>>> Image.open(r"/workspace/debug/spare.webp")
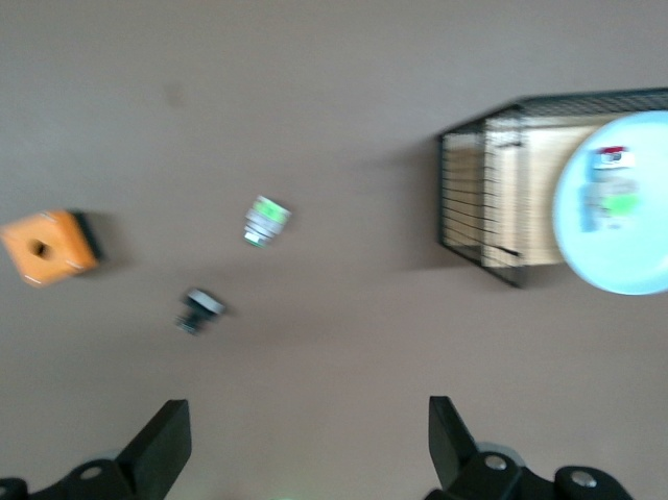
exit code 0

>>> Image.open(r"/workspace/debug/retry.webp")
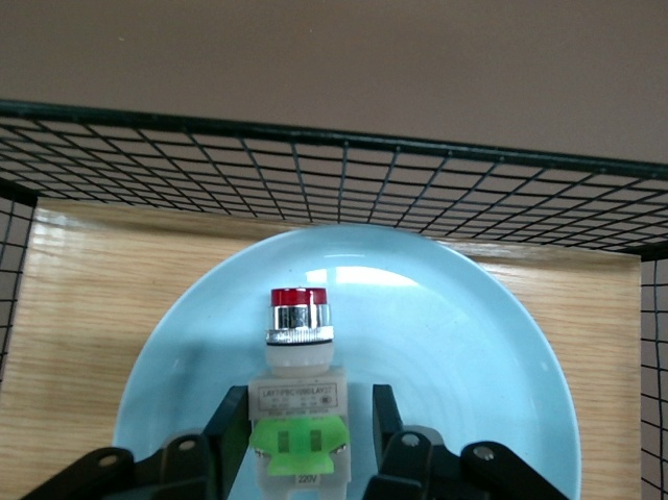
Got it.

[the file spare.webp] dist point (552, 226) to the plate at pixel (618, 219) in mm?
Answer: 69mm.
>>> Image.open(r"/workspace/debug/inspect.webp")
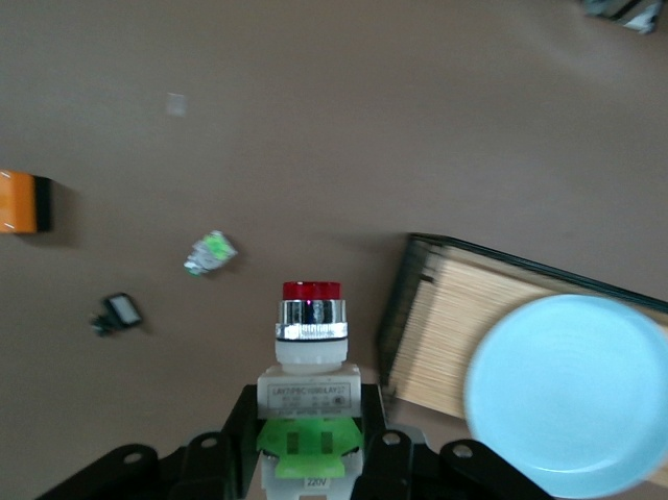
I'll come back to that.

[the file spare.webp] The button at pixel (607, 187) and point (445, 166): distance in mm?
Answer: 198mm.
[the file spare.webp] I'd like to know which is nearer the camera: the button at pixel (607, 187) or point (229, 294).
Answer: The button at pixel (607, 187).
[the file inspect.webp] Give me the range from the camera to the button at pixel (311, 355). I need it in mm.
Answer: 155mm.
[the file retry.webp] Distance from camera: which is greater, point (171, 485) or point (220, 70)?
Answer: Point (220, 70).
